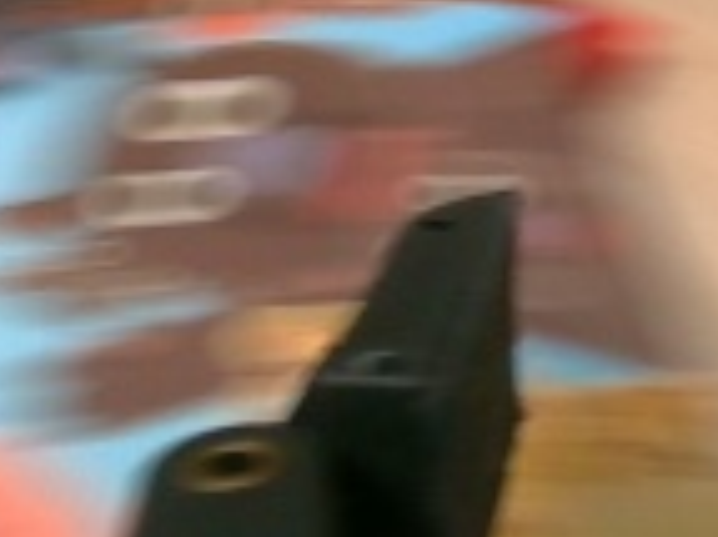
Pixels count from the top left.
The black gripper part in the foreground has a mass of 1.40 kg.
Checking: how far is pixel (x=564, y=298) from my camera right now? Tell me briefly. 134 mm, roughly.
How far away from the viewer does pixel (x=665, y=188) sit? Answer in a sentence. The depth is 177 mm.
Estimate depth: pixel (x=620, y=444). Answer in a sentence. The camera is 122 mm from pixel (x=620, y=444).
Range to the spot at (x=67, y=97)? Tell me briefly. Somewhere near 169 mm.
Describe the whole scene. A black gripper part with a brass-coloured ring reaches up from the bottom of a close-up view. Behind it is a very blurry brown, light blue and red surface with pale elongated marks. A yellowish-brown, wood-like surface shows at the lower right.
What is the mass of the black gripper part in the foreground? 1.40 kg
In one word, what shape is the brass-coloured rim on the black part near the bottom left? Round
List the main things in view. A black gripper part, a blurry multicoloured surface, a wood-like surface
